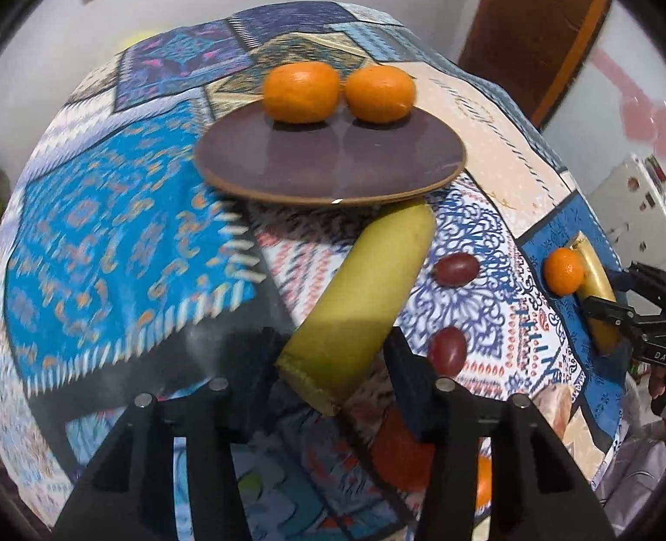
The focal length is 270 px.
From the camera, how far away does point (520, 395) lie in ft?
0.21

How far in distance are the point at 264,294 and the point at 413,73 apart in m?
0.33

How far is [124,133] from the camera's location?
0.628ft

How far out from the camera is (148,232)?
0.444 ft

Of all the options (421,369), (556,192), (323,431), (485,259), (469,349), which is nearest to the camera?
(421,369)

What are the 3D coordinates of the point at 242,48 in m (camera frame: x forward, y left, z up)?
(0.276, 0.136, 0.331)

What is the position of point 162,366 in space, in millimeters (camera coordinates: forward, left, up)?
(112, 89, -51)

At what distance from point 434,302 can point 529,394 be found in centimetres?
9.1

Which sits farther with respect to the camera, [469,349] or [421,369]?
[469,349]

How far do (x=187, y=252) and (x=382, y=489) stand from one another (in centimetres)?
16.3

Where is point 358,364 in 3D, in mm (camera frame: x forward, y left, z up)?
(99, -10, -37)

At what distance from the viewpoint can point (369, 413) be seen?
4.50 inches

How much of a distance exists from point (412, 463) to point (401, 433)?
0.046ft

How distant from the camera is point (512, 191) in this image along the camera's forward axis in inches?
7.48

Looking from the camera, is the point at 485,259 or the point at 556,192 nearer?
the point at 485,259

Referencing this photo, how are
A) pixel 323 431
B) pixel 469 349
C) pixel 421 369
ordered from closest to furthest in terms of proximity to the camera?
pixel 421 369 → pixel 323 431 → pixel 469 349

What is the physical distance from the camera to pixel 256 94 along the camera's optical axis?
0.770ft

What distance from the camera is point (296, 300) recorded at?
0.13m

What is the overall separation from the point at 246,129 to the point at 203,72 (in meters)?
0.20

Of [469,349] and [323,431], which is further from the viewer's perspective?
[469,349]

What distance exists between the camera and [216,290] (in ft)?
0.42

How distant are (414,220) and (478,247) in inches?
2.39

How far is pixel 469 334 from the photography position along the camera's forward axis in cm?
13.3
